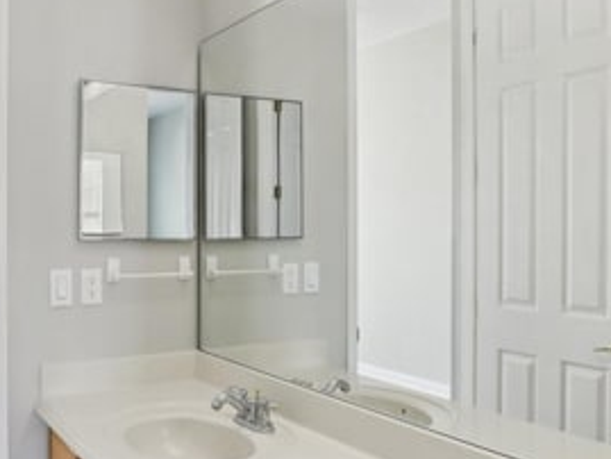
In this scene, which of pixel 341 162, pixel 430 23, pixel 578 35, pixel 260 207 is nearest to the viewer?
pixel 578 35

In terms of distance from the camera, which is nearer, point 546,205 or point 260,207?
point 546,205

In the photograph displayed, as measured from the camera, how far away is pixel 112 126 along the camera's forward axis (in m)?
2.13

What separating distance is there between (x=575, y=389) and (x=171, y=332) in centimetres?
139

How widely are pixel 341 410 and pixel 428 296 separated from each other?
1.23 feet

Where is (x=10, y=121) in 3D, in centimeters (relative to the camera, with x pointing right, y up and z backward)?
(-88, 32, -192)

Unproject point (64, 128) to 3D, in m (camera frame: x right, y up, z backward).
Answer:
(-0.75, 0.32, -2.03)

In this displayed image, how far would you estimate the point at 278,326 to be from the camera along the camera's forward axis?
199cm

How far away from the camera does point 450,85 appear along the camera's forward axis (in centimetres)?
145

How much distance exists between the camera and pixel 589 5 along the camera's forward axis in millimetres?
1191

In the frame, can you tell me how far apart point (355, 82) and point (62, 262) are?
3.41ft

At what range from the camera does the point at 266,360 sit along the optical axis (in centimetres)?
200

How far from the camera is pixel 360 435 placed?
161cm

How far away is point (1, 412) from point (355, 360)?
1060 mm

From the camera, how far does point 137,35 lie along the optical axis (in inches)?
86.1

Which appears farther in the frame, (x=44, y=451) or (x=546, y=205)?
(x=44, y=451)

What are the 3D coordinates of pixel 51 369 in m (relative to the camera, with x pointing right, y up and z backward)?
(-0.79, -0.43, -1.99)

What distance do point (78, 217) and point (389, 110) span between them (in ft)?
3.40

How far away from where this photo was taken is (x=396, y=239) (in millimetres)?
1596

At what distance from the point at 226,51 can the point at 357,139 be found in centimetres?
71

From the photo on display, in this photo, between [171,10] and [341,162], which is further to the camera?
[171,10]

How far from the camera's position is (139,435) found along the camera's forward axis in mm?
1811

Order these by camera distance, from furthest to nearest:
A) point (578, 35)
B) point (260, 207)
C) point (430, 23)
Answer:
point (260, 207) > point (430, 23) > point (578, 35)
